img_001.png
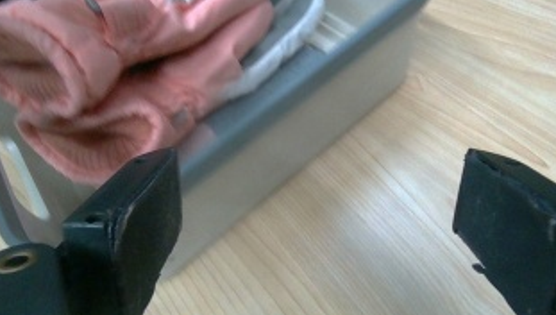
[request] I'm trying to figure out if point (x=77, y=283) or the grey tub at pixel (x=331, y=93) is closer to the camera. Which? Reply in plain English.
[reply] Pretty sure it's point (x=77, y=283).
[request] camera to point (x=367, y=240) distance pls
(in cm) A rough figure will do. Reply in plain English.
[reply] Looks like 23cm.
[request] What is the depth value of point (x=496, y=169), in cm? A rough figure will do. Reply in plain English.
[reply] Estimated at 8cm.
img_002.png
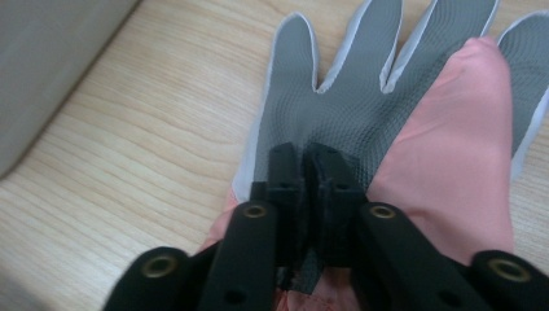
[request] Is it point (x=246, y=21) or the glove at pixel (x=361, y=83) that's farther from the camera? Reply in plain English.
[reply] Looks like point (x=246, y=21).
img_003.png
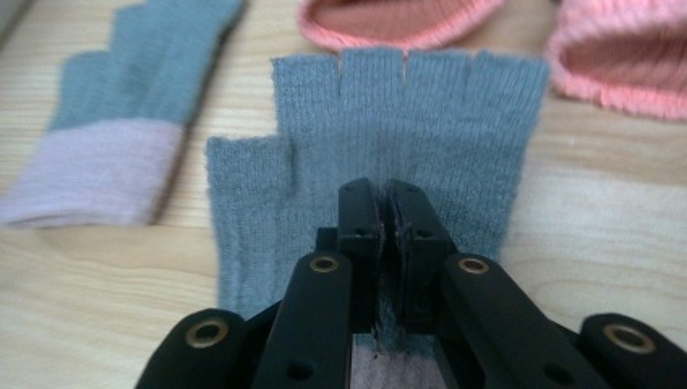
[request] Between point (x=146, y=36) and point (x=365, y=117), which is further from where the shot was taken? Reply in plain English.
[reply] Point (x=146, y=36) lies farther out.
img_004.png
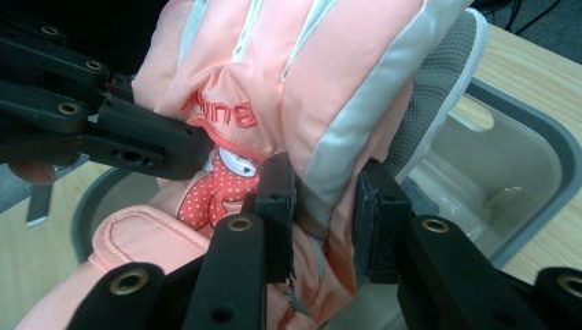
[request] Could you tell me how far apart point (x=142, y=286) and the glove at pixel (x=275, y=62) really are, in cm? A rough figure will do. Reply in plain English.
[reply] 6cm
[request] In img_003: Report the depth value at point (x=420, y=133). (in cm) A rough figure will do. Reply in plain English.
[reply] Estimated at 10cm.
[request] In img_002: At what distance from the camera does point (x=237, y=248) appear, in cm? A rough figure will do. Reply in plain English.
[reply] Point (x=237, y=248) sits about 6cm away.
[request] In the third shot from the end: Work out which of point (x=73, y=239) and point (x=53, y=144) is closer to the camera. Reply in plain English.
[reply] Pretty sure it's point (x=73, y=239).
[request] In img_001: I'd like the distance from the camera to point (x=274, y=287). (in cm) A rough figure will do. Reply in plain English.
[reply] Approximately 22cm.
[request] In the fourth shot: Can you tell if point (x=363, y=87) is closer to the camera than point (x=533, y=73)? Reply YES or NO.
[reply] YES.
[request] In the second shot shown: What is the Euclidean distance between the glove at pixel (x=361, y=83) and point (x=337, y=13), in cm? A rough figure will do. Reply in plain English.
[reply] approx 7cm
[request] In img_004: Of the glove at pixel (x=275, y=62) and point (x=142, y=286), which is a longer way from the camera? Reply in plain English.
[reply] That would be the glove at pixel (x=275, y=62).
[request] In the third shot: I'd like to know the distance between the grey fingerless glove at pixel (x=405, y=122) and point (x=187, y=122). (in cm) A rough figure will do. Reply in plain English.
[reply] 12cm
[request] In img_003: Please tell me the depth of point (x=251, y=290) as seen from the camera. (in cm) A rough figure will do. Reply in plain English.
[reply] It's 12cm away.
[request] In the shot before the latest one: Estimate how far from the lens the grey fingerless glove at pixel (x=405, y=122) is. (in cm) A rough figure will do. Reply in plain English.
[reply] Depth: 10cm.
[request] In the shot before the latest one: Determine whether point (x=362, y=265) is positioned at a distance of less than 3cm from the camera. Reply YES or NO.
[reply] NO.
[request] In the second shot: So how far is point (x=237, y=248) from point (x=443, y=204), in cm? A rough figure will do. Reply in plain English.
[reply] roughly 7cm
